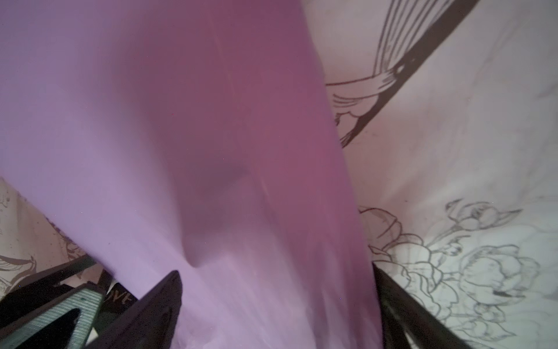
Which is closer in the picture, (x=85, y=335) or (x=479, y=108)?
(x=479, y=108)

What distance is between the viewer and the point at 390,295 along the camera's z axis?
7.6 cm

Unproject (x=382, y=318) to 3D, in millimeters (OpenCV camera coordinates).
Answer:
(46, 59, 83)

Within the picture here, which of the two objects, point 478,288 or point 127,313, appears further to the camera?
point 478,288

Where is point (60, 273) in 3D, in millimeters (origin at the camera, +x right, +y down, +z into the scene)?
(-173, 78, 159)

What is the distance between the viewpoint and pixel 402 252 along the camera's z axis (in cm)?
10.2

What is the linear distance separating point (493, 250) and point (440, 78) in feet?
0.251

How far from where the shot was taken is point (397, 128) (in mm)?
86

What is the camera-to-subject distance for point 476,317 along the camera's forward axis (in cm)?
10.0

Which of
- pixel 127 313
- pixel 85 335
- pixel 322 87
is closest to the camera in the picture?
pixel 127 313

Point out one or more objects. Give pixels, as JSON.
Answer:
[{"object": "wrap", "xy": [151, 151]}]

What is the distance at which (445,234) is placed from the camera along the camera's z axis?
0.305 feet

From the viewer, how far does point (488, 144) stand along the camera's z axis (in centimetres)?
7.8

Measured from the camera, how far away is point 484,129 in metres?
0.077

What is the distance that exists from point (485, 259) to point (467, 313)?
0.032 metres

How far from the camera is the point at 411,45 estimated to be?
0.250 ft

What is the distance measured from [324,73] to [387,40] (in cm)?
2.6

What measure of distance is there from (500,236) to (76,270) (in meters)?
0.280
